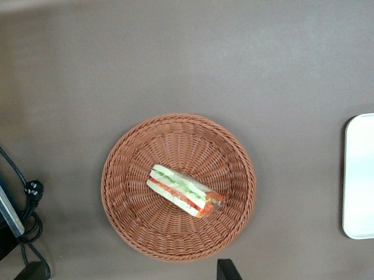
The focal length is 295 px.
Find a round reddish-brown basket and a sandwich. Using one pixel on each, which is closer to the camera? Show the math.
Round reddish-brown basket: at (130, 216), depth ≈ 60.5 cm
Sandwich: at (184, 192), depth ≈ 50.8 cm
Comparison: 50.8 < 60.5
Closer: sandwich
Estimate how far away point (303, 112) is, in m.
0.579
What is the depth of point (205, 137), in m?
0.573
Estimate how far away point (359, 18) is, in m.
0.540
